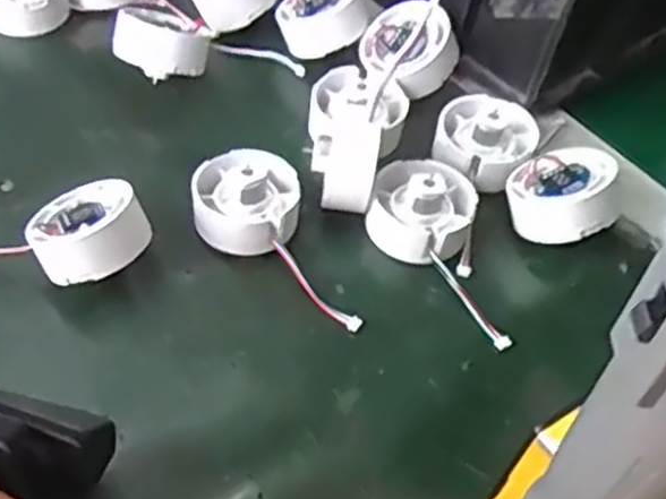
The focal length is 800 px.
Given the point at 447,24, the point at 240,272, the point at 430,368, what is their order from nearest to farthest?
the point at 430,368, the point at 240,272, the point at 447,24

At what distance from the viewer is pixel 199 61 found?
0.482 m

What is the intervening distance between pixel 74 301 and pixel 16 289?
29 millimetres

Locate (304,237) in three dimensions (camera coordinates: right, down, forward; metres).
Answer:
(-0.017, -0.006, 0.447)

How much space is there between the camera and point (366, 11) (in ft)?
1.661

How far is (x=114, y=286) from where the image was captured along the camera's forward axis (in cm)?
38.4

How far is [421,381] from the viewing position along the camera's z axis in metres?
0.366

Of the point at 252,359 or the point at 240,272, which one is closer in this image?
the point at 252,359

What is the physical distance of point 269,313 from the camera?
39.1 cm

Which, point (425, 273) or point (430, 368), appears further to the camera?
point (425, 273)

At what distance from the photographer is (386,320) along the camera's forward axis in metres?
0.399

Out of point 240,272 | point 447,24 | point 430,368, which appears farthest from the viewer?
point 447,24

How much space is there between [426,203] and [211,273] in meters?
0.116

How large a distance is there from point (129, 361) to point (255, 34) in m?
0.256

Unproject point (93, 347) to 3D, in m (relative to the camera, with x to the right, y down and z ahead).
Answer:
(-0.112, 0.046, 0.363)

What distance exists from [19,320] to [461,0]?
0.317 meters

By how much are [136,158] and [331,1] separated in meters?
0.155

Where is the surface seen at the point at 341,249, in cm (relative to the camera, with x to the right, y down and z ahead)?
(0.4, 0.1, 44.6)

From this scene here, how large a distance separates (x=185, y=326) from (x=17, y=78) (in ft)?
0.782

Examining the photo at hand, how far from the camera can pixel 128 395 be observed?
0.349 m

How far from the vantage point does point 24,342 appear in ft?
1.169

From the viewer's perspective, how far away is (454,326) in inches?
15.33
